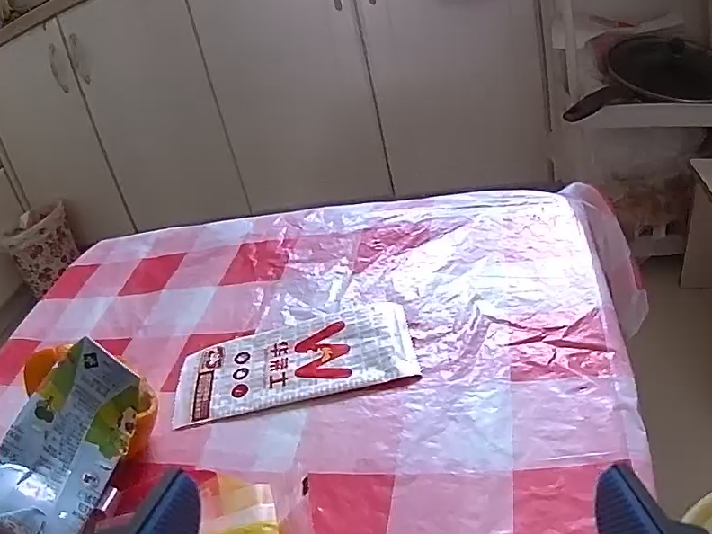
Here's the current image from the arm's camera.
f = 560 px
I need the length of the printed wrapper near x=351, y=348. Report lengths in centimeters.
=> 14.8
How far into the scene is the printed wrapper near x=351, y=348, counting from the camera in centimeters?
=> 33.0
